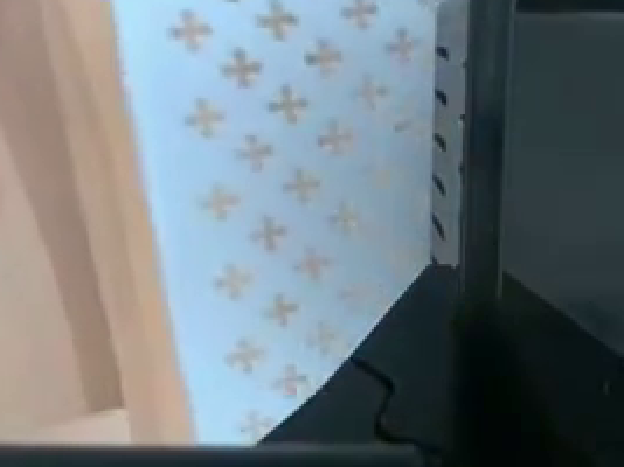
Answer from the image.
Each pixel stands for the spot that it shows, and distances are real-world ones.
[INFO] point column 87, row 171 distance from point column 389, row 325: 0.21 meters
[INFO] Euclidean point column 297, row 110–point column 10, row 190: 0.16 meters
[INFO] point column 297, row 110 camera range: 0.15 meters
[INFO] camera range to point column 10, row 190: 0.27 meters
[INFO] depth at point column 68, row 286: 0.29 meters
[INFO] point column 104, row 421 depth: 0.30 meters
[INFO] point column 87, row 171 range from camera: 0.28 meters
